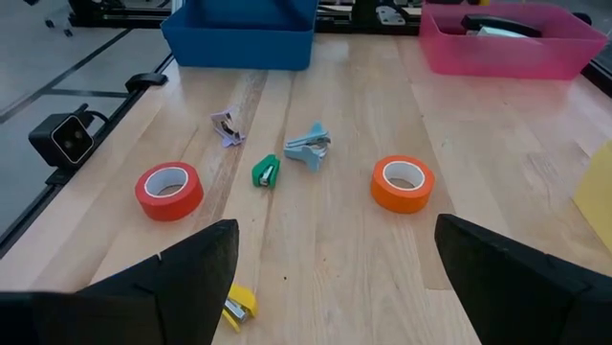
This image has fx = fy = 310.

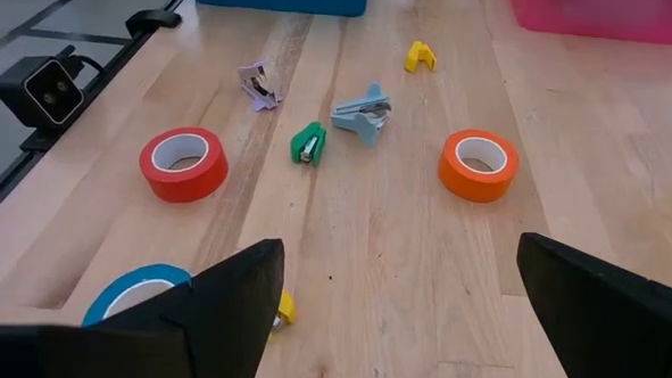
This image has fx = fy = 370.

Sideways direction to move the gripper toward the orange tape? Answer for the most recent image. right
